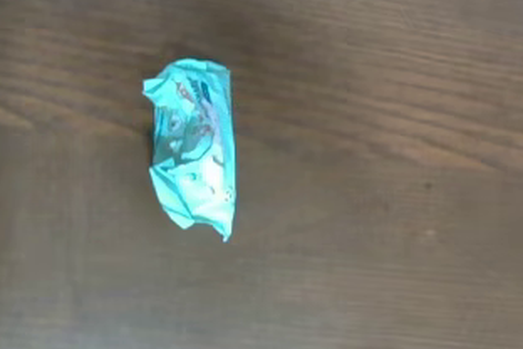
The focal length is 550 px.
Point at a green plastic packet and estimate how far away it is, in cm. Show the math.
Position in the image: (190, 91)
Edge pixels: (184, 59), (195, 221)
Span in the image = √((195 − 184)² + (221 − 59)²) = 162 px
Physical span ≈ 10.6 cm
Distance = focal length × physical span ÷ span in the image = 550 × 10.6 ÷ 162 = 36.0 cm
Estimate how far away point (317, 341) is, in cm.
38.1
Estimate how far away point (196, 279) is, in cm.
37.6
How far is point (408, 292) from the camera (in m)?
0.40
